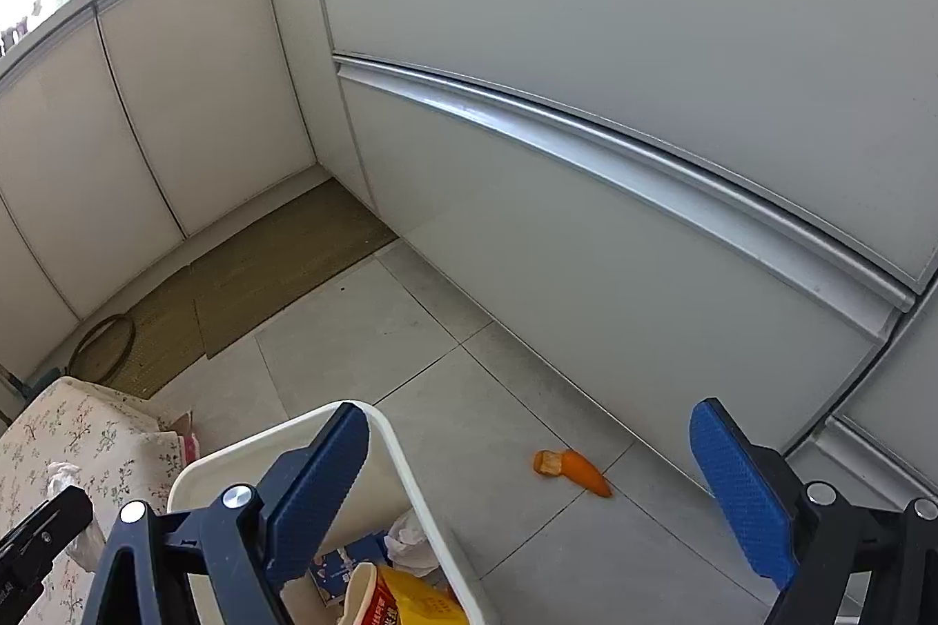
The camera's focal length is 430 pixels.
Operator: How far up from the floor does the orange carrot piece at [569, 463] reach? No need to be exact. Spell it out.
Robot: twenty-one millimetres
